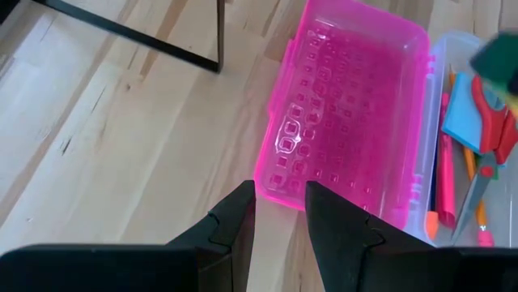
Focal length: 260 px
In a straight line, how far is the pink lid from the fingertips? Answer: My estimate: 17.7 cm.
